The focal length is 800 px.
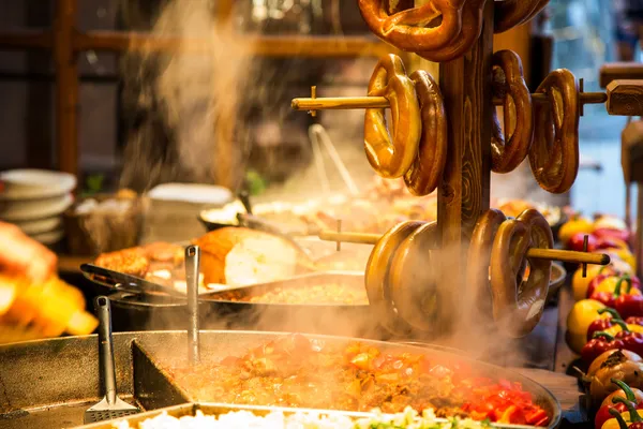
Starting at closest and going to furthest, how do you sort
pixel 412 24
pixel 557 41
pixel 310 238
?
pixel 412 24, pixel 310 238, pixel 557 41

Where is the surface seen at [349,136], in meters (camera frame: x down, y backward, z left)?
(-0.71, -7.32, -0.26)

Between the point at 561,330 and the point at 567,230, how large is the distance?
4.96ft

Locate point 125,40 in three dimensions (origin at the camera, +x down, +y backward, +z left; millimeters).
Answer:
(-1441, -6594, 1618)

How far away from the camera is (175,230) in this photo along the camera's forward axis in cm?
533

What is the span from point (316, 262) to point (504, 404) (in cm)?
184

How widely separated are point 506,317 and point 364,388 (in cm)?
45

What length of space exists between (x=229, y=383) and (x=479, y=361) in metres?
0.71

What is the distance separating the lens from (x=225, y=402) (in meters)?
2.14

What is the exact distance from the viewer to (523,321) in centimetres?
212

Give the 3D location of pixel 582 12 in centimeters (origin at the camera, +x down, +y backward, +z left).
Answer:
(-255, -1007, -330)

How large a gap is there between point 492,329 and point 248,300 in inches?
54.0

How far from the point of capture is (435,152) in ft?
6.74

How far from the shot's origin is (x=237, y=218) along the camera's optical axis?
4078 millimetres

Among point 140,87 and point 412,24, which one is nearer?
point 412,24

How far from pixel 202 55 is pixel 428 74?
4.82m

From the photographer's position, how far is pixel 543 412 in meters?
1.98

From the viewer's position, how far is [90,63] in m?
7.91

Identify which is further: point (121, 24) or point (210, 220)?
point (121, 24)

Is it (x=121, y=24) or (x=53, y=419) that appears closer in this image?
(x=53, y=419)

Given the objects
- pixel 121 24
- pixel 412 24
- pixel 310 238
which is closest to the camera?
pixel 412 24

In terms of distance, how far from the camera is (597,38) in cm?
1013

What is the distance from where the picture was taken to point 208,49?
6.57 metres
